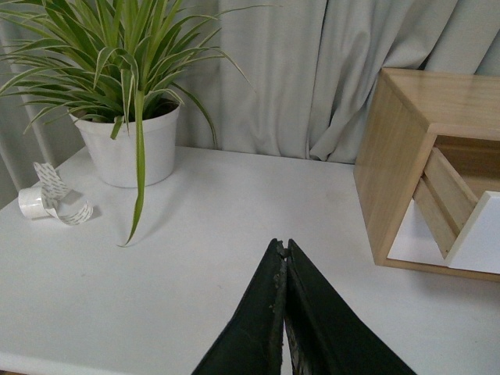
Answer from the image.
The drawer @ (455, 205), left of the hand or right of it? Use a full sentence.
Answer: Aligning the TCP with the drawer @ (455, 205) requires a shift to the right.
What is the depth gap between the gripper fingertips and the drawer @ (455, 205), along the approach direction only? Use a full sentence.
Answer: The forward offset of the drawer @ (455, 205) from the gripper's fingertips along the approach axis is 15.0 cm.
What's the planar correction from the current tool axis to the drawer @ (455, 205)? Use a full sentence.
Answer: In gripper coordinates, pointing the fingers straight at the drawer @ (455, 205) calls for a shift of 17.1 cm to the right and 7.9 cm down.
